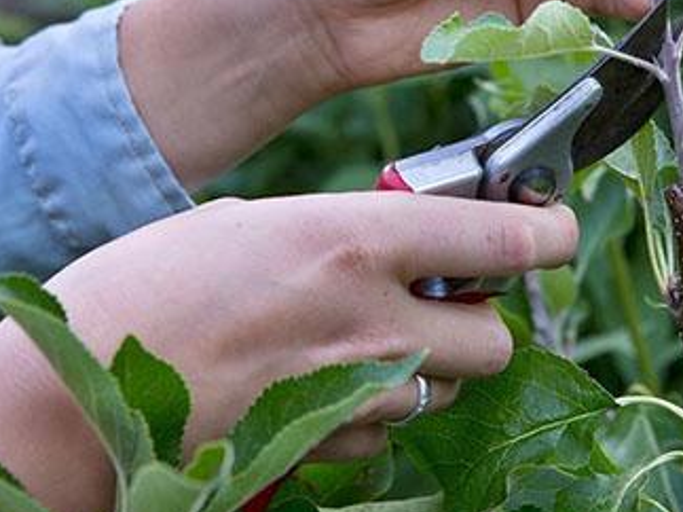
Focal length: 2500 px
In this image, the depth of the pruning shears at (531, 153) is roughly 770 mm.
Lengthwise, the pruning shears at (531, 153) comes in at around 200 mm.
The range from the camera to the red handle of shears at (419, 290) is 762 mm.
